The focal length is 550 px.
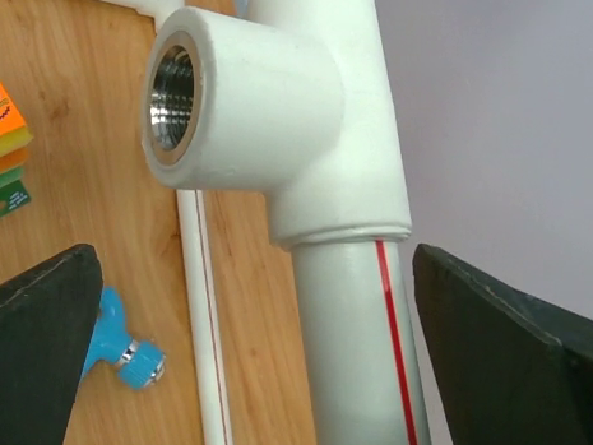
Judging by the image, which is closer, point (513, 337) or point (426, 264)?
point (513, 337)

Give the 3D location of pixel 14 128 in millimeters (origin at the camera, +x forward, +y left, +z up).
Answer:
(385, 207, 69)

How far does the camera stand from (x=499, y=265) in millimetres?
508

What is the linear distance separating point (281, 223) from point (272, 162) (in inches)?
0.59

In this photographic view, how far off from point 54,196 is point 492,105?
1.286ft

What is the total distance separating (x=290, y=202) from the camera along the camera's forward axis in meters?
0.114

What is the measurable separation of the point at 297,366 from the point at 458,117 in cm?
30.9

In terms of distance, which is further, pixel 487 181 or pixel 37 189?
pixel 487 181

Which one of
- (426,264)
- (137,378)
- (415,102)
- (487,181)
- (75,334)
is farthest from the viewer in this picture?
(415,102)

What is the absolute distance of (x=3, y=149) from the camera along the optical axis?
0.383 metres

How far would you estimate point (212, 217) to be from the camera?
0.570m

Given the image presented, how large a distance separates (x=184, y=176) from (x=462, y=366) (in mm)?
73

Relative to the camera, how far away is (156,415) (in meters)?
0.487

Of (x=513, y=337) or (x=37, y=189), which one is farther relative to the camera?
(x=37, y=189)

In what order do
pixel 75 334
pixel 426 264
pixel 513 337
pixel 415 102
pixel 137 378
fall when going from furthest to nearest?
pixel 415 102 > pixel 137 378 > pixel 426 264 > pixel 75 334 > pixel 513 337

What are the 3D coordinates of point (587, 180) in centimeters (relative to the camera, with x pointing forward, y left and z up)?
(44.3, -22.9, 3.4)

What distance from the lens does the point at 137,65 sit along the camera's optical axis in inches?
21.45

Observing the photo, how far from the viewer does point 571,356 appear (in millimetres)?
81

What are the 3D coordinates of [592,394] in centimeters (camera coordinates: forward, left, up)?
(7.7, -4.0, -2.3)

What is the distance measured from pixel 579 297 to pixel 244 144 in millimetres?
441

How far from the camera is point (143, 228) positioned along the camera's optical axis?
20.25 inches

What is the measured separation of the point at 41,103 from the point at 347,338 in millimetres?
449

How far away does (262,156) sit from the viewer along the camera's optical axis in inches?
4.15
